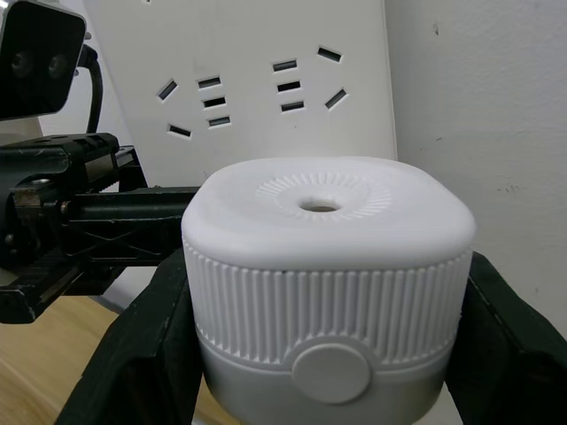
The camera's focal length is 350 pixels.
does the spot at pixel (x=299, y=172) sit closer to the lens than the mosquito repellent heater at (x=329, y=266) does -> no
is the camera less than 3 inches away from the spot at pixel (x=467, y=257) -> yes
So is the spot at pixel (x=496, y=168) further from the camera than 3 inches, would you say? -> yes
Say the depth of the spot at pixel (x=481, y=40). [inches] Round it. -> 6 inches
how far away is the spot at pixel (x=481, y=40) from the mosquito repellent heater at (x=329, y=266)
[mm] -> 142 millimeters
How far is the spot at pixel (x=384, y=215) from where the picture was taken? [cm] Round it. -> 6 centimeters
